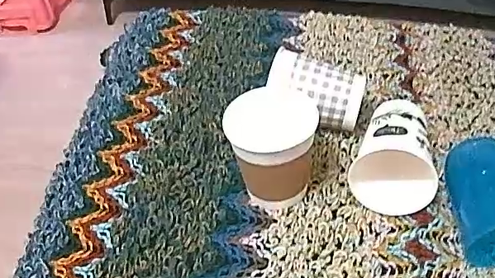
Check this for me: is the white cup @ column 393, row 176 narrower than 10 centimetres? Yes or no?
Yes.

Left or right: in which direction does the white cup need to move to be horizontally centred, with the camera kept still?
Left.

